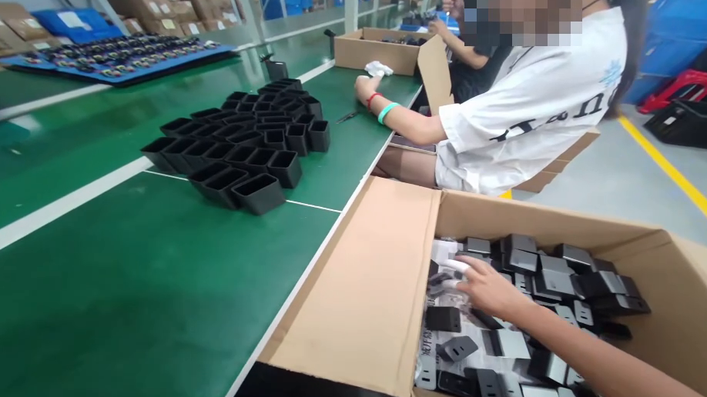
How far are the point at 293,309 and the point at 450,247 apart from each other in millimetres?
459

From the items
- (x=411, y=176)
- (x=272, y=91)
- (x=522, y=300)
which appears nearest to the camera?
(x=522, y=300)

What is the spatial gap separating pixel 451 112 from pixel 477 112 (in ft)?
0.15

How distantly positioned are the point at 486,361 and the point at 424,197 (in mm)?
427

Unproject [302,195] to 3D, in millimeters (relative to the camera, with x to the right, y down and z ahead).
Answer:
(-80, -5, 389)

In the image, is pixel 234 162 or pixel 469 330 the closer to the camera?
pixel 234 162

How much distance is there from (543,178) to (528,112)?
1149mm

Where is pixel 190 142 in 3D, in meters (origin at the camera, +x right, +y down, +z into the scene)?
(-0.255, -0.114, 0.411)

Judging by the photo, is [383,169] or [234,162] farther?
[383,169]

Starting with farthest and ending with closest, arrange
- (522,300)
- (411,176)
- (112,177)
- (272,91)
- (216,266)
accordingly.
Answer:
(411,176) → (272,91) → (112,177) → (522,300) → (216,266)

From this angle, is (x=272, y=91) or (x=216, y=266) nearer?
(x=216, y=266)

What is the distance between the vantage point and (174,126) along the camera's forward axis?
0.46 meters

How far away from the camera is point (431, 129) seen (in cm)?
52.1

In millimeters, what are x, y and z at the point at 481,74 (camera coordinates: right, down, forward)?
(658, -834, 1309)

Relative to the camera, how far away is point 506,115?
457 mm

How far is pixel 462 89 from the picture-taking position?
138.0 cm

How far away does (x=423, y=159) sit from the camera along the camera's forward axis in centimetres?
72.5

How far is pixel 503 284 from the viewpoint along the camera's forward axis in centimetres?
34.4

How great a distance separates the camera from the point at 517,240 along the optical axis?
53.2 cm

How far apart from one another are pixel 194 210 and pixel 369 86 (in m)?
0.54

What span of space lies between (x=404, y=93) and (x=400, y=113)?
298 millimetres

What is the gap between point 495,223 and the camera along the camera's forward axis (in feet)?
1.80

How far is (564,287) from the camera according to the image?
426mm
